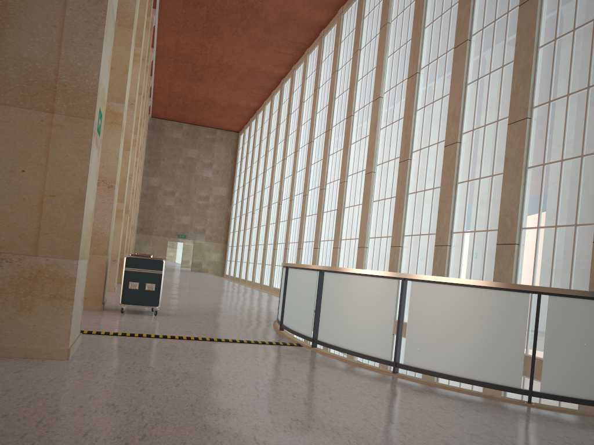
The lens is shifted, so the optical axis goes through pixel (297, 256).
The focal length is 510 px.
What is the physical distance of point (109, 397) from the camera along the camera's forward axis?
5.78 metres

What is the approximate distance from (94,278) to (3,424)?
955cm

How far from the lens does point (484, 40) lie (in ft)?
54.8

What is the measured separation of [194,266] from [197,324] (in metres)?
49.1

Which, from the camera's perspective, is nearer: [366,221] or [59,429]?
[59,429]

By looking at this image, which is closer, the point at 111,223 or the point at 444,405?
the point at 444,405

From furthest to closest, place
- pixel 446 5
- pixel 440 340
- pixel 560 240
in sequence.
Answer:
pixel 446 5 > pixel 560 240 > pixel 440 340

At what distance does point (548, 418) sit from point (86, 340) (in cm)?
750

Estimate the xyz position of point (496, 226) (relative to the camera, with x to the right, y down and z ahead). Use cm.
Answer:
(588, -86, 1514)

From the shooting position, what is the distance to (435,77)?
19312 mm

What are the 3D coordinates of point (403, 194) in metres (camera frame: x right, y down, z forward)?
(4.26, -2.47, 20.54)

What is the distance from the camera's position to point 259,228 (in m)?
45.8

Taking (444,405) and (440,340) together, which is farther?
(440,340)

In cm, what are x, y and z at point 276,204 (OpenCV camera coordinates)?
(-165, -412, 4120)

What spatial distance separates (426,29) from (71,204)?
17625mm

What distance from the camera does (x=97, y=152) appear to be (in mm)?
8334

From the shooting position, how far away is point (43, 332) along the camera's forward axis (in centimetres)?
734

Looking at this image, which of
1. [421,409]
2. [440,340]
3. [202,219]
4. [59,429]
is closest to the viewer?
[59,429]

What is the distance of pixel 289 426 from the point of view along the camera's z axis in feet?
17.7

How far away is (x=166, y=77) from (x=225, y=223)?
2064 centimetres

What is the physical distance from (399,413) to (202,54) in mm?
38605

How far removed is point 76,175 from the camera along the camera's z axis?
24.5 ft

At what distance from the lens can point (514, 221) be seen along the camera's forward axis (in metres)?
14.2
